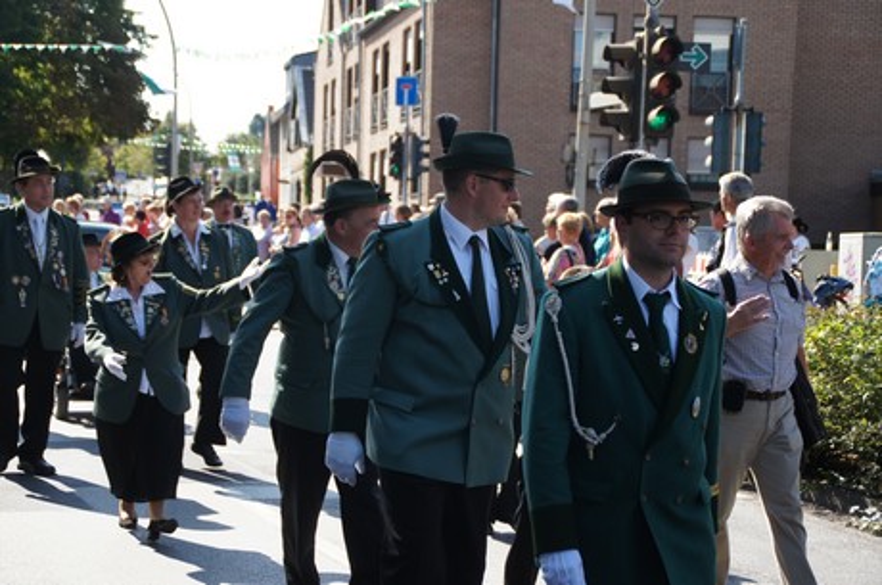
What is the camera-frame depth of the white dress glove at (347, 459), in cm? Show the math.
Opposite edges: (349, 432), (349, 485)
Real size across the line of sight ≈ 16.5 cm
Apparent size = 485 − 432 = 53 px
Focal length ≈ 1830 px
Distance = focal length × real size ÷ apparent size = 1830 × 16.5 ÷ 53 = 569.7 cm
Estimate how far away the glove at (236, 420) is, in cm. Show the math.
Opposite edges: (236, 397), (236, 442)
Real size across the line of sight ≈ 17.4 cm
Apparent size = 442 − 397 = 45 px
Distance = focal length × real size ÷ apparent size = 1830 × 17.4 ÷ 45 = 707.6 cm
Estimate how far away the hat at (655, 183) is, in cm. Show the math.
Opposite edges: (602, 211), (708, 204)
Real size across the line of sight ≈ 26.6 cm
Apparent size = √((708 − 602)² + (211 − 204)²) = 106 px
Distance = focal length × real size ÷ apparent size = 1830 × 26.6 ÷ 106 = 459.2 cm
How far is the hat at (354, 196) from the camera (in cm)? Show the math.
Opposite edges: (318, 209), (389, 194)
Real size across the line of sight ≈ 28.2 cm
Apparent size = √((389 − 318)² + (209 − 194)²) = 73 px
Distance = focal length × real size ÷ apparent size = 1830 × 28.2 ÷ 73 = 706.9 cm
